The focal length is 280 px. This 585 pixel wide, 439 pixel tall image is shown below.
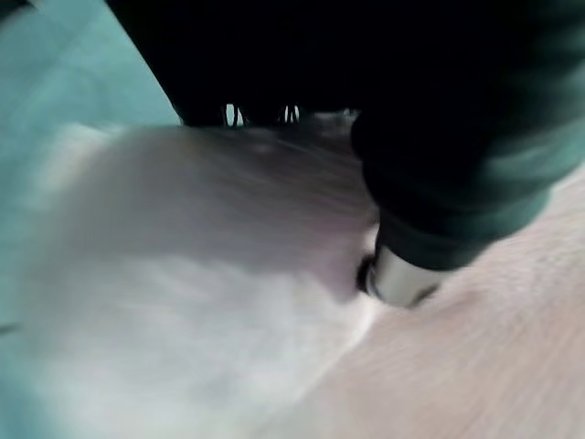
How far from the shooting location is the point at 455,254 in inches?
3.16

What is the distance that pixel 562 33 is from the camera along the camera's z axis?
0.03 m

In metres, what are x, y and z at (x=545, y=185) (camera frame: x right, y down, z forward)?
(0.053, -0.011, 0.062)

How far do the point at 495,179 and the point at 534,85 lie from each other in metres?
0.02

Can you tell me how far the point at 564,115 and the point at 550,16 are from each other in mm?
14

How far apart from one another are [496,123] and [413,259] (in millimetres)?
43

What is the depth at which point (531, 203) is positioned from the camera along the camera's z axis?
0.07 meters

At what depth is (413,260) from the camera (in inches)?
3.19

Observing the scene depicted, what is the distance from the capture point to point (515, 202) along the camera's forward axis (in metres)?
0.06

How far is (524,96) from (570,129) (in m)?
0.01

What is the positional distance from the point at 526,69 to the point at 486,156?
0.02 m

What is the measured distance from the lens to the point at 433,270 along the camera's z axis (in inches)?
3.21

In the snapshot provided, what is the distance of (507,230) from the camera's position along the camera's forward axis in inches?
2.97

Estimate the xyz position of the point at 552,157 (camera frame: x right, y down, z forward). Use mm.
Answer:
(47, -15, 53)

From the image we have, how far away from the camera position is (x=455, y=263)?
3.22 inches

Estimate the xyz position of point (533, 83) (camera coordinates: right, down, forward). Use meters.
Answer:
(0.030, -0.020, 0.037)

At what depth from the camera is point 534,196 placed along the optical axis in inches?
2.53

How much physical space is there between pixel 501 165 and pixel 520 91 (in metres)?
0.01
